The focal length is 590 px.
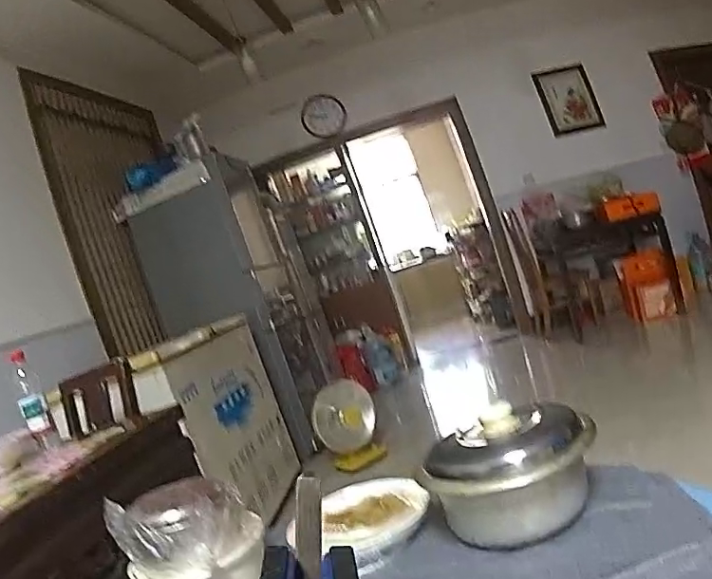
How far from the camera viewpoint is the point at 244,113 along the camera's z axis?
492.3 cm

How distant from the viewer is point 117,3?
279.5cm

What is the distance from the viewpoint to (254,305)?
3.15 metres

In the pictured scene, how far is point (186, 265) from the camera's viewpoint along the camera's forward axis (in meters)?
3.19

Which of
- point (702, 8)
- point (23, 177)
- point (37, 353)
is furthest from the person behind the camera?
point (702, 8)

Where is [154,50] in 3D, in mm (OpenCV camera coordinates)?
(-1266, -1638, 3484)

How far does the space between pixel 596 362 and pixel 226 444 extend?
226.2cm

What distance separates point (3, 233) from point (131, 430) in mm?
1689

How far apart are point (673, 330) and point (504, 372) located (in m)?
1.19

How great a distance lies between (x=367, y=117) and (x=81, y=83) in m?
2.39

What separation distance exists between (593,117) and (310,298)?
2.85m

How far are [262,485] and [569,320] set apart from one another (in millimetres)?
3034

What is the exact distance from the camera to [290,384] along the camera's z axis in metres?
3.09

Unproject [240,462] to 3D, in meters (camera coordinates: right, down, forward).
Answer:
(-0.460, 0.688, 2.226)

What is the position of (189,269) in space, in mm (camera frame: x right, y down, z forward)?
(-926, -131, 3189)

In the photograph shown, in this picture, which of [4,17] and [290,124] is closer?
[4,17]

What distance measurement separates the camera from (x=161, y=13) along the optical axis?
10.326 ft

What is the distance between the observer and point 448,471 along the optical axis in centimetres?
61.2

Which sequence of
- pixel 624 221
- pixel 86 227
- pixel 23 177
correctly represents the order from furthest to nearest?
pixel 624 221 → pixel 86 227 → pixel 23 177

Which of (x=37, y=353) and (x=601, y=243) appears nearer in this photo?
(x=37, y=353)

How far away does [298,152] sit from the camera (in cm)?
492.0

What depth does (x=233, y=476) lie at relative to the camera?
6.936ft
